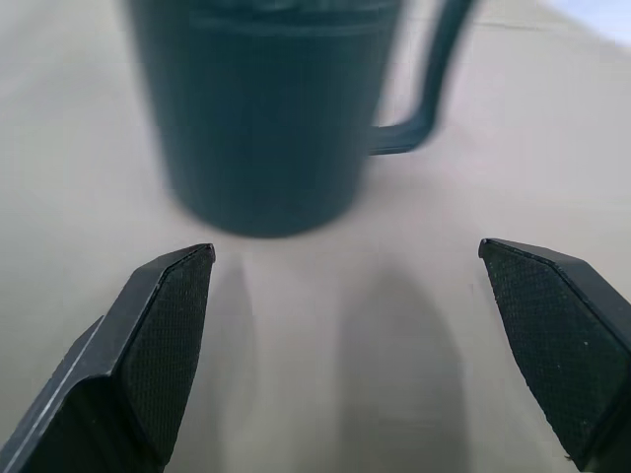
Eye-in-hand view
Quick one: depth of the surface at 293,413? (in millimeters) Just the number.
94
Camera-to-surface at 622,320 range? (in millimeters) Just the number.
60
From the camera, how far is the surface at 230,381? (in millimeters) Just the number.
97
